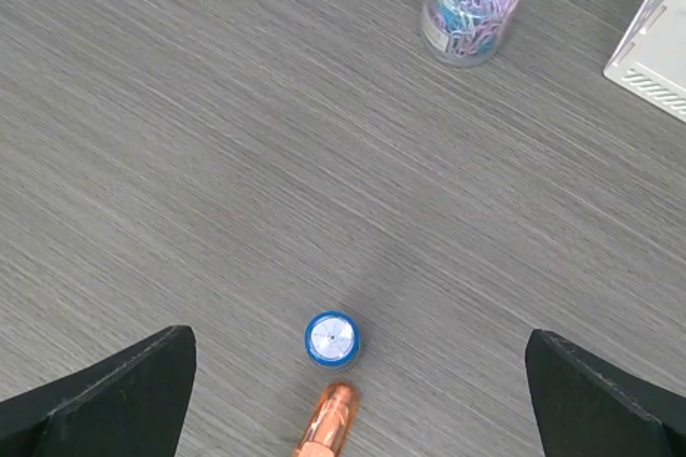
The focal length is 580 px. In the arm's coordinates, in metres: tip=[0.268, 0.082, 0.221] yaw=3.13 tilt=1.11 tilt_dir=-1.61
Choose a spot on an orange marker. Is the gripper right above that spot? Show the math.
Orange marker: pixel (314, 456)
Going straight down, the gripper lands at: (346, 376)
Gap right in the picture ≈ -0.018 m
Gap up in the picture ≈ -0.045 m
Picture right, in the arm's axes = (cos(yaw), sin(yaw)) = (cos(3.13), sin(3.13)) = (-1.000, 0.012)
Picture up, in the arm's axes = (-sin(yaw), cos(yaw)) = (-0.012, -1.000)
Move = gap right × picture right + gap up × picture up = -0.018 × (-1.000, 0.012) + (-0.045) × (-0.012, -1.000) = (0.019, 0.045) m
Goal = tip + move = (0.268, 0.082) + (0.019, 0.045) = (0.287, 0.127) m
Length of the move = √(0.019² + 0.045²) = 0.049 m
Lined up (within 0.02 m)? 0.049 ≥ 0.02, so no
